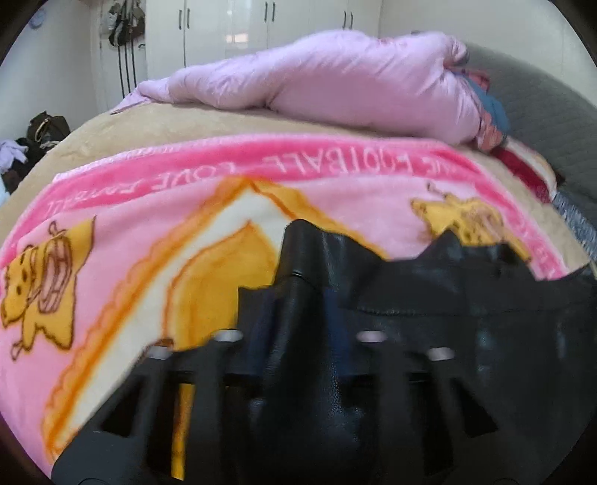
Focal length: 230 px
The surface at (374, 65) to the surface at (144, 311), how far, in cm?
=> Approx. 58.8 centimetres
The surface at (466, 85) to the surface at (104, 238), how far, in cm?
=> Approx. 103.7 centimetres
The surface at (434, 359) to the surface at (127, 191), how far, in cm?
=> Approx. 35.3 centimetres
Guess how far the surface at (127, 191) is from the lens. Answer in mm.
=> Approx. 249 millimetres
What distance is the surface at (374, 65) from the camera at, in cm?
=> Approx. 39.0 centimetres
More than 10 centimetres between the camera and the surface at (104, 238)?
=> Yes
